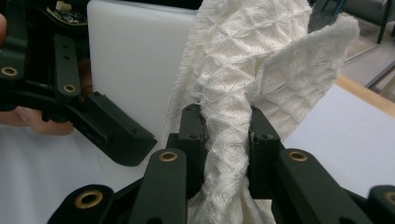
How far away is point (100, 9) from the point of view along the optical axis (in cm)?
12.2

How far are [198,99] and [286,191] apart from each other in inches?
2.24

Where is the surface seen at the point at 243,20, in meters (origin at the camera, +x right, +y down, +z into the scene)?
(0.022, -0.044, 0.106)

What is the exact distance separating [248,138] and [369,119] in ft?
1.134

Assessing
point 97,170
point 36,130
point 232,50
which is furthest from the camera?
point 97,170

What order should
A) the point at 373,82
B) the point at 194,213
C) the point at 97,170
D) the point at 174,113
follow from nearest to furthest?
the point at 194,213, the point at 174,113, the point at 97,170, the point at 373,82

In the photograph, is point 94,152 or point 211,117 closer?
point 211,117

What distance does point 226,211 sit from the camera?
3.00 inches

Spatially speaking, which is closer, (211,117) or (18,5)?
(211,117)

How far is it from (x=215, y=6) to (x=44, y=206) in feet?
0.682

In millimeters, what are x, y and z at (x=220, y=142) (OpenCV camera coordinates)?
(9, 12, 85)

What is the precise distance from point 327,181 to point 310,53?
72mm

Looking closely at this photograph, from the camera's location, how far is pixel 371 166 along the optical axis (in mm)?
261

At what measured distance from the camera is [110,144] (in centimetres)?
11.5

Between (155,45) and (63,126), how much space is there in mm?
115

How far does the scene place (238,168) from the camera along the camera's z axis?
8.0cm

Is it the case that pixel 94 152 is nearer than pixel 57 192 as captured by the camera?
No

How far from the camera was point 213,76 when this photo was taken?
3.75 inches

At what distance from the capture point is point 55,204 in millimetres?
191

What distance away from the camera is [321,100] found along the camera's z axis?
34.9cm

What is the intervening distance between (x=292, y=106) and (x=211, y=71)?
0.209 ft

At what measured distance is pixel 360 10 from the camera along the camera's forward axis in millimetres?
2180

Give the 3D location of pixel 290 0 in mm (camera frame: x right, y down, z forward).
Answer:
(51, -60, 117)
